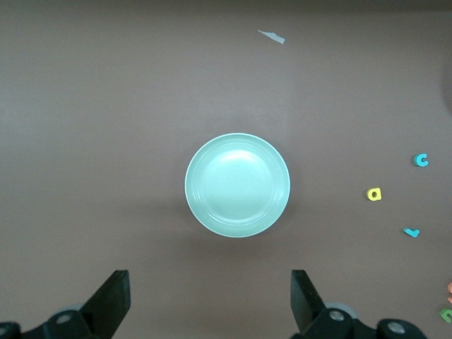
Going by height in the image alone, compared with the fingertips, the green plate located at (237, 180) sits higher.
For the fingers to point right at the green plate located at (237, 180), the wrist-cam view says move up.
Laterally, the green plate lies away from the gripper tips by 1.1 inches right.
